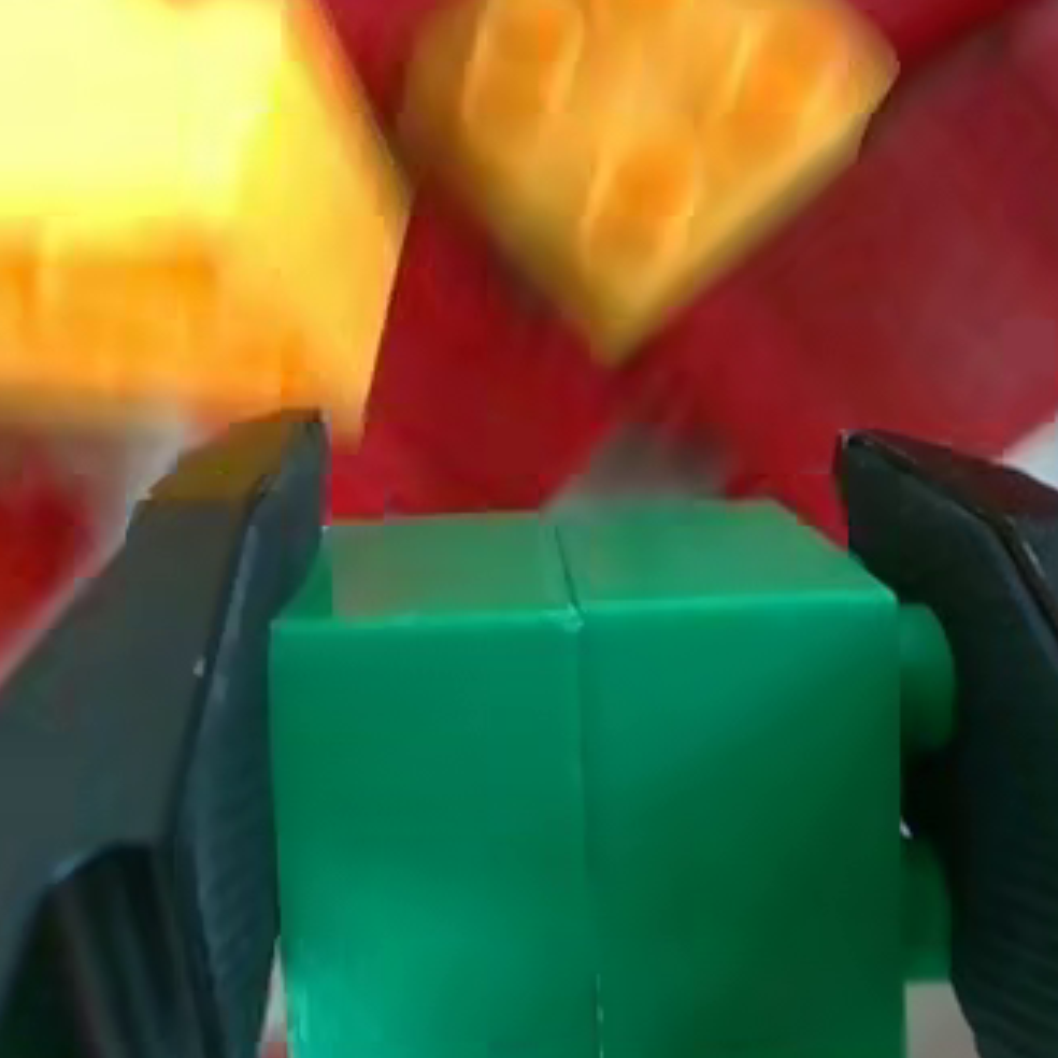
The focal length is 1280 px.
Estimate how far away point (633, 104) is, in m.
0.110
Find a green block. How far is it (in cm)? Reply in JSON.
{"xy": [427, 646], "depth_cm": 7.8}
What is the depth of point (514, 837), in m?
0.079
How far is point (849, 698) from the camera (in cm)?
7.8
